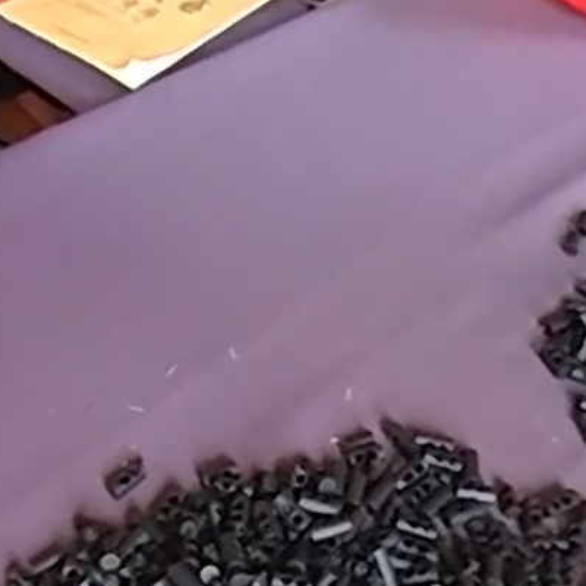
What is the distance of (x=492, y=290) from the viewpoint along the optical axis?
22.07 inches

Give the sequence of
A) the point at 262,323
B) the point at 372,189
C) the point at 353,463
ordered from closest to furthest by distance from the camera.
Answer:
the point at 353,463 < the point at 262,323 < the point at 372,189

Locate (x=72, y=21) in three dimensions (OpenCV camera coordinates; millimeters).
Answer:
(-166, -204, 709)

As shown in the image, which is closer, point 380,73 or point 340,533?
point 340,533

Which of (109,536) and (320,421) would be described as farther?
(320,421)

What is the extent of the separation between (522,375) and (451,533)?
0.116m

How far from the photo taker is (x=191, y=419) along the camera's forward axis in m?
0.455

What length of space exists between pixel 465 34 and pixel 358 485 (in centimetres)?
44.7

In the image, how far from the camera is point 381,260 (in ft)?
1.858

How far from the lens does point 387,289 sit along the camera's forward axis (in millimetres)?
546

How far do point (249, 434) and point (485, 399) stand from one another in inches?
4.98

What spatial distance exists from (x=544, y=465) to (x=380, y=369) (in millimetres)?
92

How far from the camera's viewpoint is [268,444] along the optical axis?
45.3 centimetres

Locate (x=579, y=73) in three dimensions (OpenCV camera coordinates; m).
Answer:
(0.208, -0.159, 0.738)

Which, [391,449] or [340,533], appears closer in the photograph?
[340,533]

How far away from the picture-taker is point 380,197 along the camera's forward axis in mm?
610

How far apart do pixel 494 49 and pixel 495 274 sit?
260mm

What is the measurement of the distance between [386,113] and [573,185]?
132mm

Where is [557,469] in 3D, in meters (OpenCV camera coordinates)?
(0.127, 0.086, 0.469)

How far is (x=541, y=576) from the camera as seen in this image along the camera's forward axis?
42.5cm

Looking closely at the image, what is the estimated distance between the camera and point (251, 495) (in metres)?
0.417

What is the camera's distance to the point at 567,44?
775 millimetres

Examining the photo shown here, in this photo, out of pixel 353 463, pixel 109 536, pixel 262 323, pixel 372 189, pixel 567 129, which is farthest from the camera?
pixel 567 129
